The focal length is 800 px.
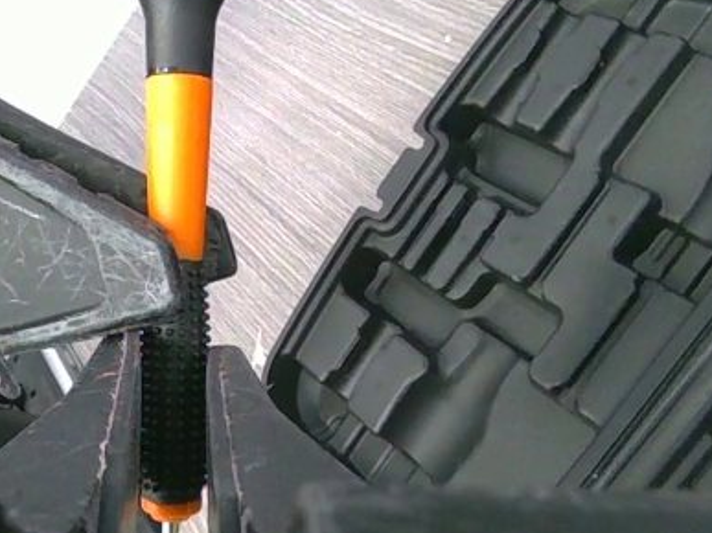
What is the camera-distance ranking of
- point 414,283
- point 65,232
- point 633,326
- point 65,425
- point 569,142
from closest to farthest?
point 65,425 < point 65,232 < point 633,326 < point 569,142 < point 414,283

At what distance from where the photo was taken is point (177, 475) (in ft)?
0.427

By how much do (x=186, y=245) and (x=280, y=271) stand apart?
0.978 ft

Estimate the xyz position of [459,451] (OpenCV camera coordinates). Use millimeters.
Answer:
(39, 73, 329)

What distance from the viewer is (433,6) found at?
432mm

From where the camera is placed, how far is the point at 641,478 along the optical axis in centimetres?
27.3

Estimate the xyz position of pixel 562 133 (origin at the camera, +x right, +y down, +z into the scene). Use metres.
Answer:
(0.080, -0.054, 0.343)

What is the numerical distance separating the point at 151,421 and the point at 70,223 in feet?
0.118

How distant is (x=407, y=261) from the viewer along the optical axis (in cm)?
35.8

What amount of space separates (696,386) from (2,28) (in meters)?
0.566

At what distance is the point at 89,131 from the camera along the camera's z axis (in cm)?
59.2

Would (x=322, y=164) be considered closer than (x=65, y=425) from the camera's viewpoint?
No

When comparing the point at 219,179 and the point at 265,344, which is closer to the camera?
the point at 265,344

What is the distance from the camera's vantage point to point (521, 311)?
336mm

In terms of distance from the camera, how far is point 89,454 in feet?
0.282

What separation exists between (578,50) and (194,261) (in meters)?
0.255

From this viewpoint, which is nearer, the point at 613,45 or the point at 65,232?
the point at 65,232

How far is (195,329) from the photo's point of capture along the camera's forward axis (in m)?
0.134

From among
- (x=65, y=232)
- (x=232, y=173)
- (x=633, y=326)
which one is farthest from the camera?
(x=232, y=173)

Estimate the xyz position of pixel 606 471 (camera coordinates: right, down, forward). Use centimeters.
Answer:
(7.9, 6.7, 28.0)

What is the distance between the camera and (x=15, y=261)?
0.420ft

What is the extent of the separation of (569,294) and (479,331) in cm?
4.1

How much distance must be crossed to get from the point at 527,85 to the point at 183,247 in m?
0.256
